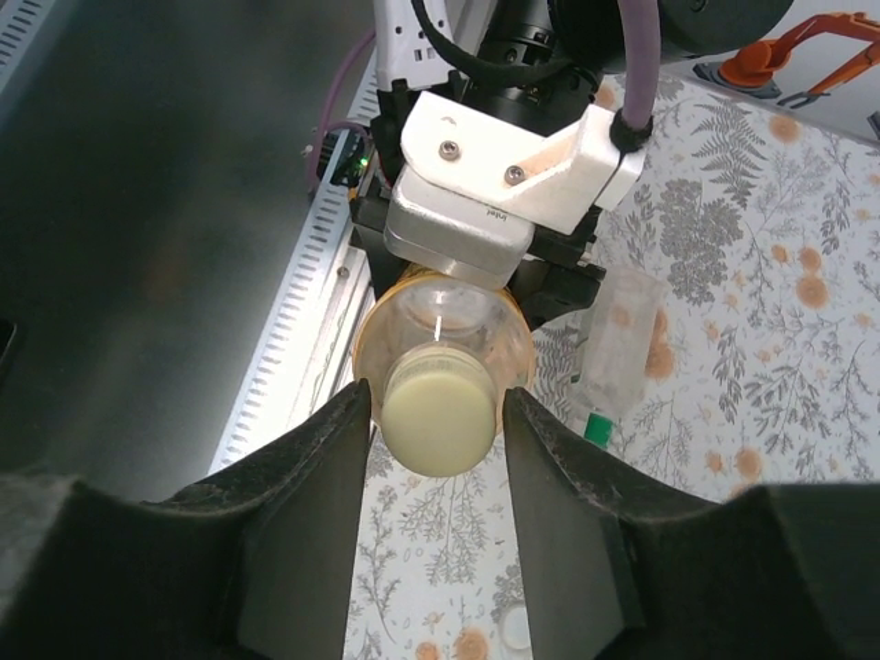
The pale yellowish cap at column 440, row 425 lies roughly 0.010 m from the fingertips.
